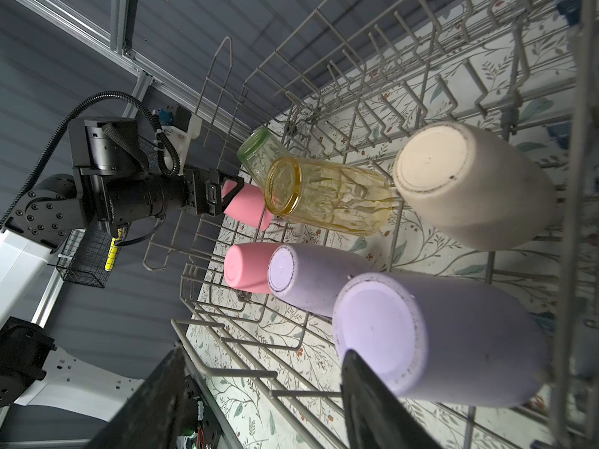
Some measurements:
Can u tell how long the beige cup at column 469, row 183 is End to end, the beige cup at column 469, row 183 spans about 110 millimeters.
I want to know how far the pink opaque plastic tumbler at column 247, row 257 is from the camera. The pink opaque plastic tumbler at column 247, row 257 appears at a camera distance of 353 millimeters.
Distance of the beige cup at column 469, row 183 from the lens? The depth at the beige cup at column 469, row 183 is 149 millimeters.
